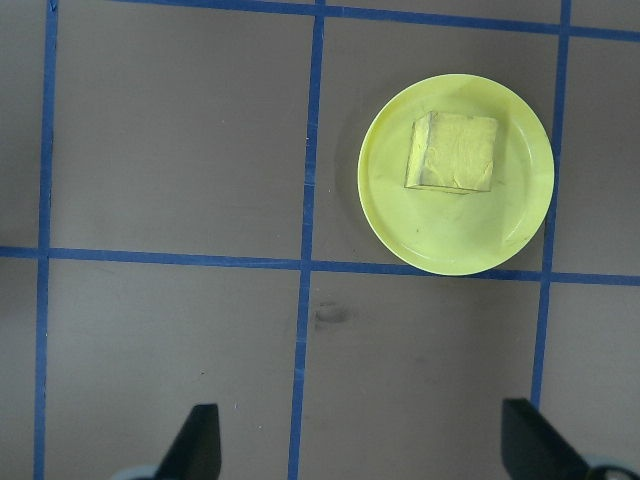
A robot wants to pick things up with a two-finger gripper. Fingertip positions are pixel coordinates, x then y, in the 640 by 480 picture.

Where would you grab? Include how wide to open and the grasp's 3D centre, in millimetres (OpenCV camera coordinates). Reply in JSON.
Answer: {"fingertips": [[438, 203], [481, 113]], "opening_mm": 88, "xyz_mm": [122, -73, 414]}

